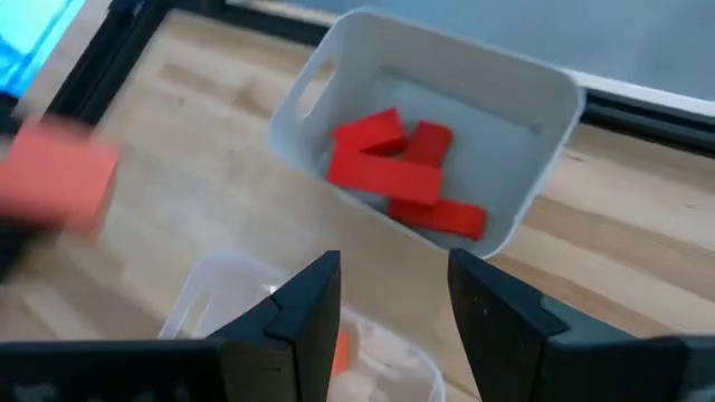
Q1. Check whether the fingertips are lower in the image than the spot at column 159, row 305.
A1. no

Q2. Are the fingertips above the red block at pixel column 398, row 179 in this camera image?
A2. no

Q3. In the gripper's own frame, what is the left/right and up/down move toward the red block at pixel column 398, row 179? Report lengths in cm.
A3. right by 1.7 / down by 2.9

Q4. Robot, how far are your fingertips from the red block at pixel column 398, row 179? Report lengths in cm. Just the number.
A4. 18.5

